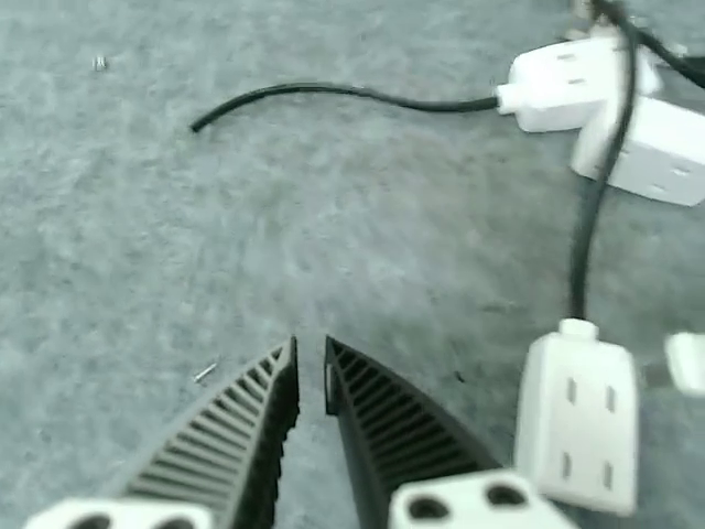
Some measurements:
In this image, the depth of the spot at x=415, y=397 is roughly 4.0 inches.
In this image, the depth of the spot at x=660, y=353 is roughly 6.9 inches.
In this image, the depth of the spot at x=292, y=306 is roughly 7.2 inches.
